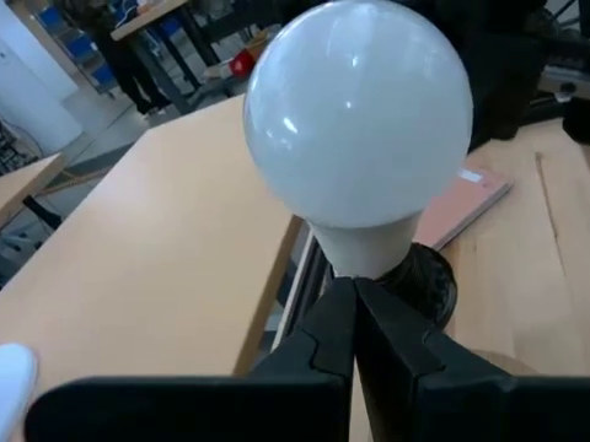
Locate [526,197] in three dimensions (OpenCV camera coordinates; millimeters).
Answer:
(242, -25, 401)

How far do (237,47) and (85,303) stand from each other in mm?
2646

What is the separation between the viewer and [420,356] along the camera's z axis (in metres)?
0.06

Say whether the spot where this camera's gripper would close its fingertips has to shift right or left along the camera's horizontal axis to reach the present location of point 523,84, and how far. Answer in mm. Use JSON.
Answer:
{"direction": "right", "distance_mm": 79}

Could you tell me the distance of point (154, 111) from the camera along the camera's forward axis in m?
3.57

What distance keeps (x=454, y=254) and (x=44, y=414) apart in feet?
1.32

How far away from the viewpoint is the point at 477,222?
0.41 metres

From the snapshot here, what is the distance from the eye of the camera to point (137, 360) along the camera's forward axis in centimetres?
50.8

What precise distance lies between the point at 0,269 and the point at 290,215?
1.43 metres

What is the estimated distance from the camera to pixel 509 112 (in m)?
0.17

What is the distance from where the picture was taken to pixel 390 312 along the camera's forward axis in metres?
0.08

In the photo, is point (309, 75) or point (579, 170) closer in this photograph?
point (309, 75)

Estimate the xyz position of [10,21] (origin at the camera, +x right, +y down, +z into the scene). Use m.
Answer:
(-2.788, -1.963, 4.060)

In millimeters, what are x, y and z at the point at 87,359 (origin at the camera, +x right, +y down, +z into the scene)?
(-285, 191, 560)

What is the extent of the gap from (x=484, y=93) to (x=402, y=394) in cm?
14.7

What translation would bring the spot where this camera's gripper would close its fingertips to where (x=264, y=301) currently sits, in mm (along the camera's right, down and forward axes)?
(-52, 77, 374)

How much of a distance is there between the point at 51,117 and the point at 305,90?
15.304 ft

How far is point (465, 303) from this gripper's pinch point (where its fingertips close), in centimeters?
28.5

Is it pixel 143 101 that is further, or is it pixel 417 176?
pixel 143 101

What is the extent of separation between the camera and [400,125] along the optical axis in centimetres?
9.8

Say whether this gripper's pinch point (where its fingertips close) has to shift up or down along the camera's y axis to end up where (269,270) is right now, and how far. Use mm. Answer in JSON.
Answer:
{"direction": "down", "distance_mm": 43}

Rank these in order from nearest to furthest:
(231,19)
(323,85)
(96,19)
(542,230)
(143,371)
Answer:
(323,85) < (542,230) < (143,371) < (231,19) < (96,19)

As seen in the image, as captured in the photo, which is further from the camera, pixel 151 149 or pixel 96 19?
pixel 96 19

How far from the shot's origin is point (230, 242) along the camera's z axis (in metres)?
0.60

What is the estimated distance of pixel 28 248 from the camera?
3014 millimetres

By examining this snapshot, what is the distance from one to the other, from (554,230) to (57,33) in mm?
5570

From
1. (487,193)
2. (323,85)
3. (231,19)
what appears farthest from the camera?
(231,19)
